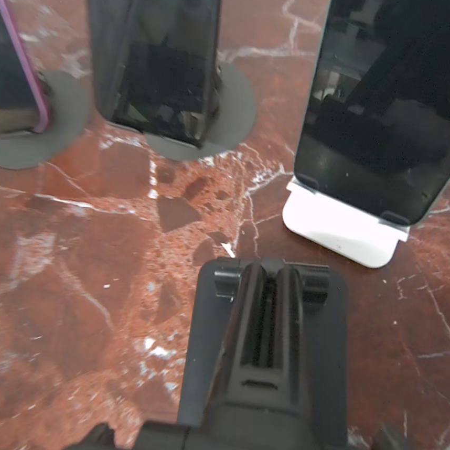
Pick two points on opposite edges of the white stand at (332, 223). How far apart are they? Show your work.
True span ≈ 6.6 cm
Edge pixels: (285, 203), (394, 250)
Span in the image = √((394 − 285)² + (250 − 203)²) = 119 px
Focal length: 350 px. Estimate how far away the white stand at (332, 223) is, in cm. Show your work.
Distance from the camera = focal length × true span ÷ span in the image = 350 × 6.6 ÷ 119 = 19.4 cm
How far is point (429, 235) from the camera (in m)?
0.209
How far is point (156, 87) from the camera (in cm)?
19.4
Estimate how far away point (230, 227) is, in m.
0.221
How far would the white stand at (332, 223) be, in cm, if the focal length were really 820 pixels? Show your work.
Distance from the camera = focal length × true span ÷ span in the image = 820 × 6.6 ÷ 119 = 45.5 cm
